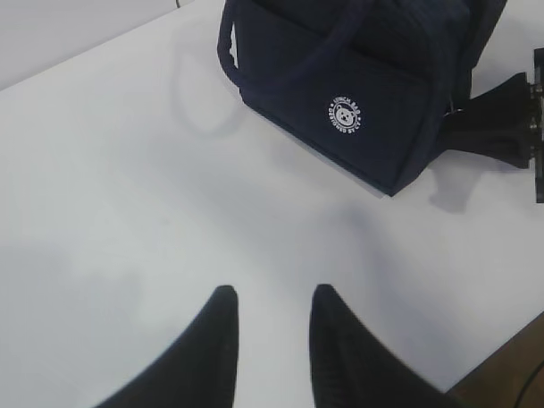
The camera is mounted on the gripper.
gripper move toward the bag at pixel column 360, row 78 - right 0.07 m, up 0.04 m, forward 0.24 m
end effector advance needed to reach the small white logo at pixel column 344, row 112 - 0.27 m
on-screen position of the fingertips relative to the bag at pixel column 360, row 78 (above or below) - below
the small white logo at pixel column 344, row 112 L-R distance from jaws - right 0.06 m
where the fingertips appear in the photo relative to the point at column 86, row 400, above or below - above
